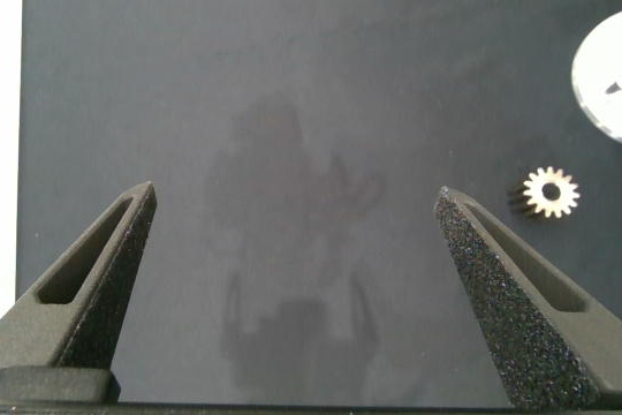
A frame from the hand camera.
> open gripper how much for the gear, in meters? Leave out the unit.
0.042
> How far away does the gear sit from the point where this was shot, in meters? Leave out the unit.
0.307
